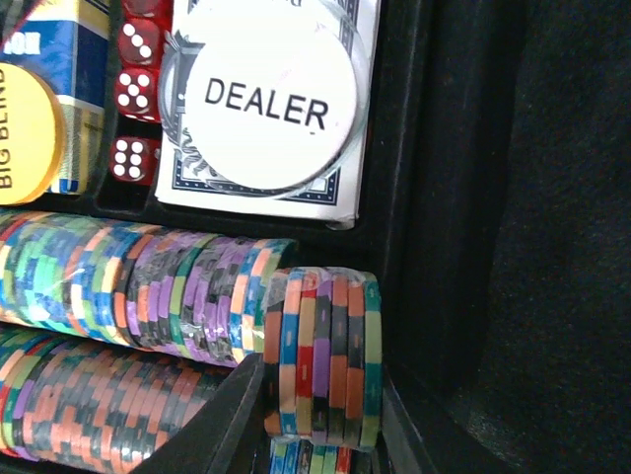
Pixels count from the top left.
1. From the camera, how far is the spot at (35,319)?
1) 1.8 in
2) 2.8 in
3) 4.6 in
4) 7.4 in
3
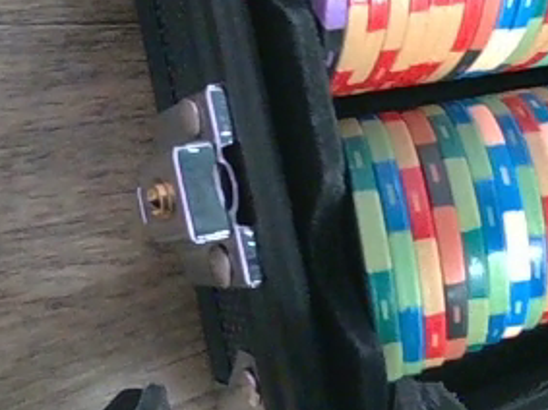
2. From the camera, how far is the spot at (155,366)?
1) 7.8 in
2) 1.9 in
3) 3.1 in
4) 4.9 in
4
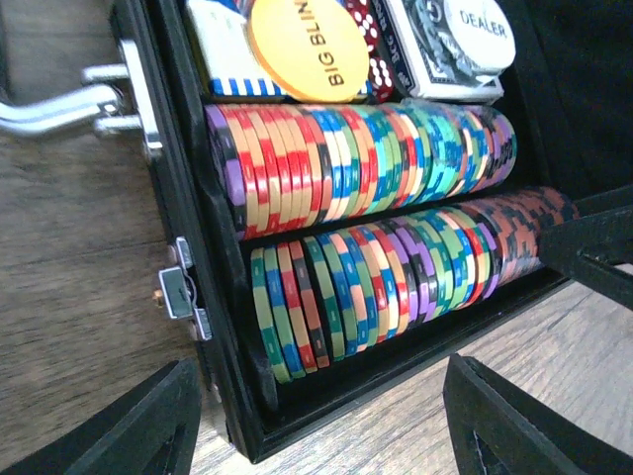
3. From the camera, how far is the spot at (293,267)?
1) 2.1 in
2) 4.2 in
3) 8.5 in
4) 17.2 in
2
